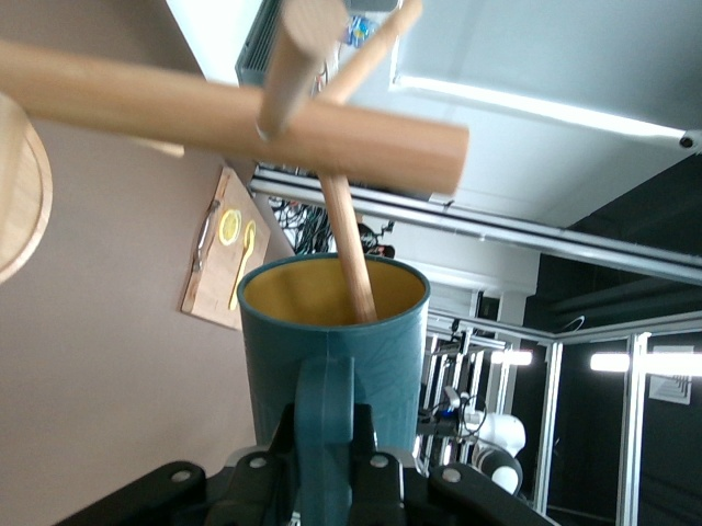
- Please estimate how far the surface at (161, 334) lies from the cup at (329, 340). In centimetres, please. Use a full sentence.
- The surface at (161, 334) and the cup at (329, 340) sit about 52.7cm from each other.
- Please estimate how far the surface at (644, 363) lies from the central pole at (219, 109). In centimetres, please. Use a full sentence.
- The surface at (644, 363) and the central pole at (219, 109) sit about 166.0cm from each other.
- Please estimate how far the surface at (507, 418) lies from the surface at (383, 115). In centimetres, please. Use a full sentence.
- The surface at (507, 418) and the surface at (383, 115) sit about 121.6cm from each other.
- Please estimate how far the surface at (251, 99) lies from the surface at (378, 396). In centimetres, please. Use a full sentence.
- The surface at (251, 99) and the surface at (378, 396) sit about 11.0cm from each other.
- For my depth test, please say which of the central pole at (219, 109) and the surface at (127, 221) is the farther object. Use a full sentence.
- Measured from the camera, the farther of the central pole at (219, 109) and the surface at (127, 221) is the surface at (127, 221).
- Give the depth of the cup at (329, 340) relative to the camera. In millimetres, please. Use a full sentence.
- The distance from the camera to the cup at (329, 340) is 140mm.
